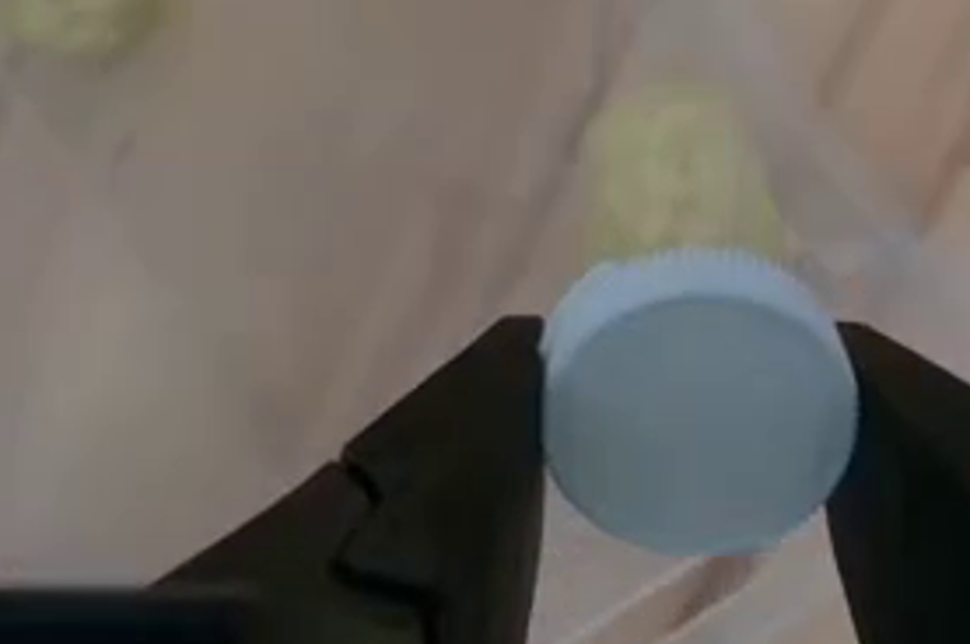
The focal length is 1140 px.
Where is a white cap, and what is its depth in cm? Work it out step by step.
Pixel: (698, 358)
Edges: (548, 404), (856, 404)
Apparent size = 856 - 548 = 308 px
Real size: about 2.5 cm
Distance = focal length * real size / apparent size = 1140 * 2.5 / 308 = 9.3 cm
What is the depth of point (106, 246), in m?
0.235
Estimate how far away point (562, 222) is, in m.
0.230
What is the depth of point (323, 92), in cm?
23.2
